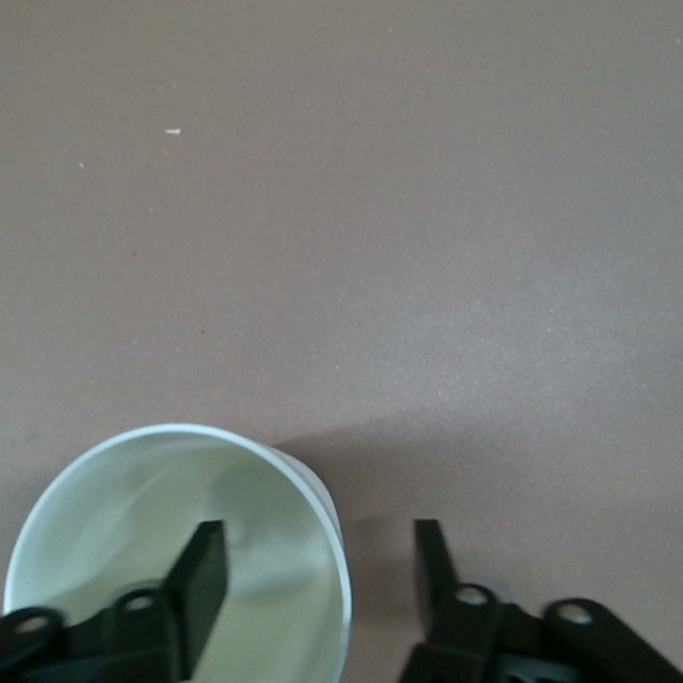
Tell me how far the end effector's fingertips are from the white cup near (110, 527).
My estimate: 5.9 cm.

